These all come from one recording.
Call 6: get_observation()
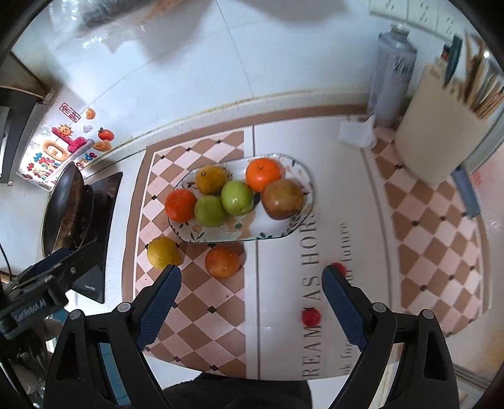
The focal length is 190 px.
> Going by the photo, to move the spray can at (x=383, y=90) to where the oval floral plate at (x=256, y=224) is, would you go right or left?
left
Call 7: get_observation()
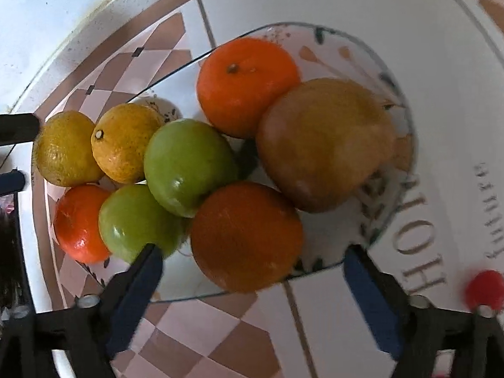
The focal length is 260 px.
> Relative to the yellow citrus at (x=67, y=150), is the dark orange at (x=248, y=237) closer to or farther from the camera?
closer
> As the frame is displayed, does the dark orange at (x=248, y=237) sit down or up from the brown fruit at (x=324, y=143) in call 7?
down
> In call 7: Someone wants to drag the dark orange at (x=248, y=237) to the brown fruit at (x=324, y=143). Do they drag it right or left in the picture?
right
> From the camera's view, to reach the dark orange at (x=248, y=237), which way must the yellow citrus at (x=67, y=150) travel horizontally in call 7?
right
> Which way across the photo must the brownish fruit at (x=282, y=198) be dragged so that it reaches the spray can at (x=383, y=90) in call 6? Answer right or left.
right
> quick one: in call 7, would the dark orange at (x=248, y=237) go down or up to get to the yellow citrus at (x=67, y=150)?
up
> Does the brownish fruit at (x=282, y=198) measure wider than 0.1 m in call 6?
no
